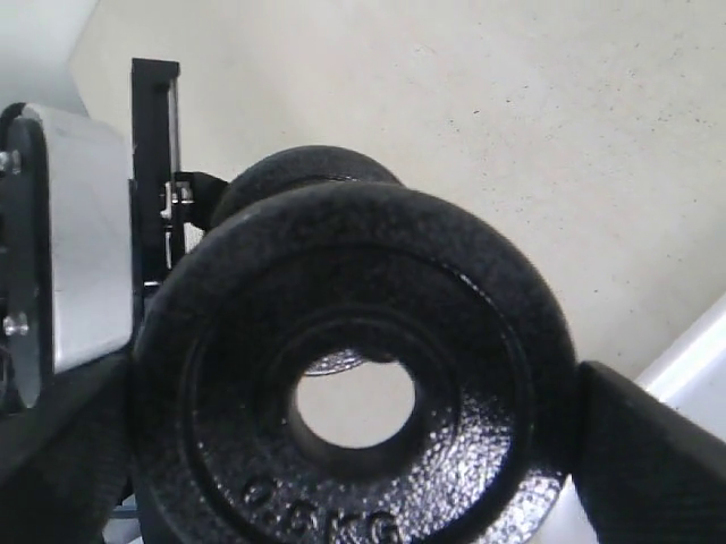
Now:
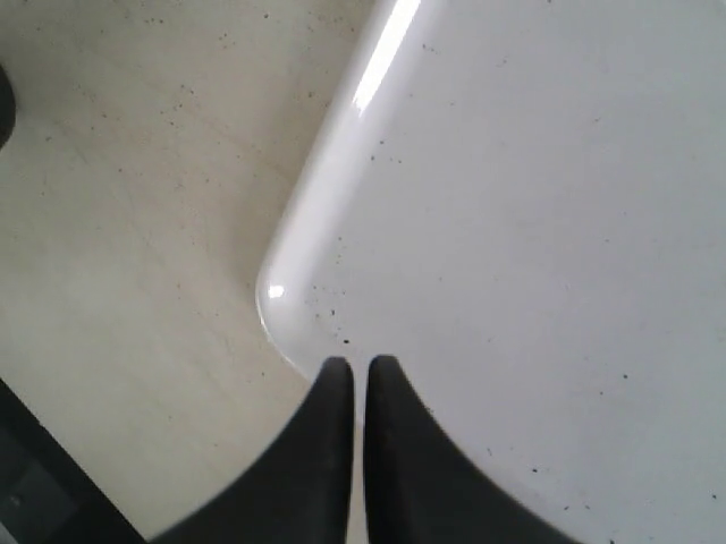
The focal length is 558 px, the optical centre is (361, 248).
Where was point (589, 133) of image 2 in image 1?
out of view
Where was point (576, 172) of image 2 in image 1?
out of view
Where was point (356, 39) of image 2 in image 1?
[675, 329]
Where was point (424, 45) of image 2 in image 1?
out of view
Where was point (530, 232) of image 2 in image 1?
out of view
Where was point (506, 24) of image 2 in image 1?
out of view
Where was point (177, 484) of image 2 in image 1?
out of view
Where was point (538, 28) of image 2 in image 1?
out of view
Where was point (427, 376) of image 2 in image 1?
out of view
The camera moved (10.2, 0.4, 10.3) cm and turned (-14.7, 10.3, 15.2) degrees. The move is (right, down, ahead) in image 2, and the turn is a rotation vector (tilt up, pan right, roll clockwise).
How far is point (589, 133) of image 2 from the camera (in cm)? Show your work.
Same point in image 1: out of view, so can't triangulate
Depth by eye ≈ 16.9 cm
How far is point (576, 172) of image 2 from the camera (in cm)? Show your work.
Same point in image 1: out of view, so can't triangulate
Depth by eye ≈ 17.3 cm
